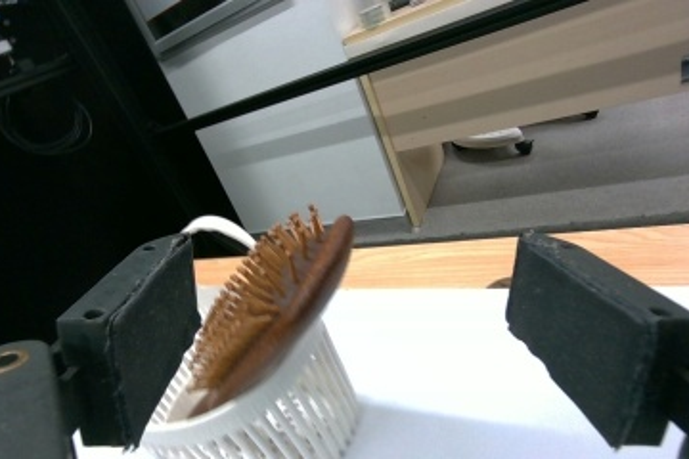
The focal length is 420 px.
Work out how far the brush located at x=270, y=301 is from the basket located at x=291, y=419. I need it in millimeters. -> My estimate is 93 millimeters.
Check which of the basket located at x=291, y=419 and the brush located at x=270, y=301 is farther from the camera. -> I think the basket.
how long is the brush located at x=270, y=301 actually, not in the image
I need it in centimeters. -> Around 10.4 centimeters long.
